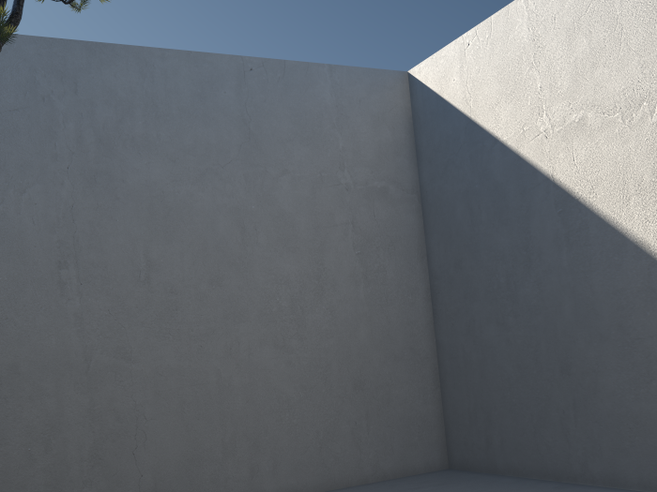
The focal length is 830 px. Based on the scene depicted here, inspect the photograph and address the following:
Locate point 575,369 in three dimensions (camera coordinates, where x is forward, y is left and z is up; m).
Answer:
(4.41, -1.34, -0.67)

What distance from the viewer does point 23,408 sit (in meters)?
4.40

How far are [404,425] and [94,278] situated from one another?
7.14 ft

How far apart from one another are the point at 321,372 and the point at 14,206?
2017mm

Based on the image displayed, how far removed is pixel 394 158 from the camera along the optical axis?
18.7ft

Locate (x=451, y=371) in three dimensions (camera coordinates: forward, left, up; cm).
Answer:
(544, -82, -83)

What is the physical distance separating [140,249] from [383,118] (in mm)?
1920

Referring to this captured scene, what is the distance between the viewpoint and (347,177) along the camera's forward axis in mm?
5519

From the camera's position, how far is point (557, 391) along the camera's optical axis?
4539 mm

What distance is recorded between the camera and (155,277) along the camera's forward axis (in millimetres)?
4836

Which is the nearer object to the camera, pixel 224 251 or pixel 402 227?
pixel 224 251

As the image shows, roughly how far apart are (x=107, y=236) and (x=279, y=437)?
155cm

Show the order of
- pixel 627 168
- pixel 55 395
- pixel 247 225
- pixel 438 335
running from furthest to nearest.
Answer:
1. pixel 438 335
2. pixel 247 225
3. pixel 55 395
4. pixel 627 168

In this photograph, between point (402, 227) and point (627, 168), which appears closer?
point (627, 168)

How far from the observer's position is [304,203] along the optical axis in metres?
5.34

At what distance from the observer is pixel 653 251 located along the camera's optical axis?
3.94 metres

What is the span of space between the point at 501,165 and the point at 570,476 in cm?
185

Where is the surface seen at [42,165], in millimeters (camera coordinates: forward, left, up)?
(4673, 1558, 434)

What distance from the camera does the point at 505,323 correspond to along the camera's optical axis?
4.94 m

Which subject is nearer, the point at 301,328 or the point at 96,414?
the point at 96,414

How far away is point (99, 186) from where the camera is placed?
15.7 ft

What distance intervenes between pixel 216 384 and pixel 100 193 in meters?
1.27

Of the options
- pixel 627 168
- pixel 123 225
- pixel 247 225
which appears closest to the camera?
pixel 627 168
